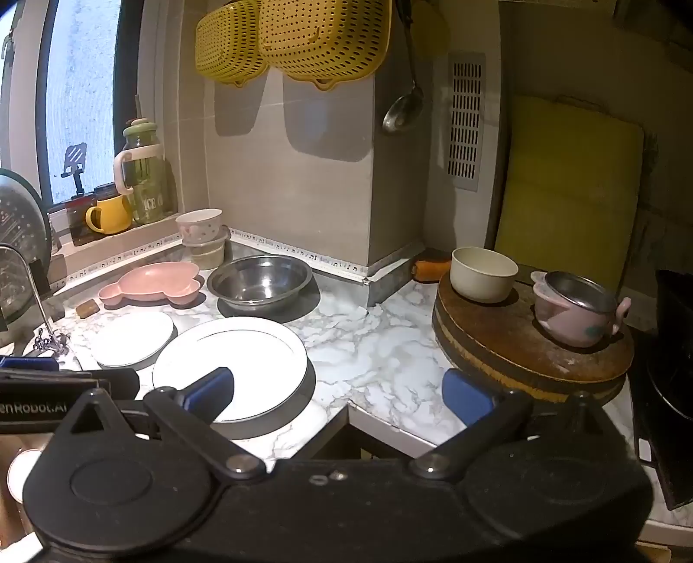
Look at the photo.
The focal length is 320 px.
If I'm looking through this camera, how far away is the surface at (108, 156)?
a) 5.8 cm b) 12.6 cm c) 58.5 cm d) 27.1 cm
c
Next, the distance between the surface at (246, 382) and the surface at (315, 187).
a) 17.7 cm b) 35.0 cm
b
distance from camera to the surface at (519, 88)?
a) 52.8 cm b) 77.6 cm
a
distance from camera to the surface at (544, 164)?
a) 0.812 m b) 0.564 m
b
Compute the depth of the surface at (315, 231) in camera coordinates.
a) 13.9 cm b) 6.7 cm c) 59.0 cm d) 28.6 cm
c
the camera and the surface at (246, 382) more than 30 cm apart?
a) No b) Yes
b
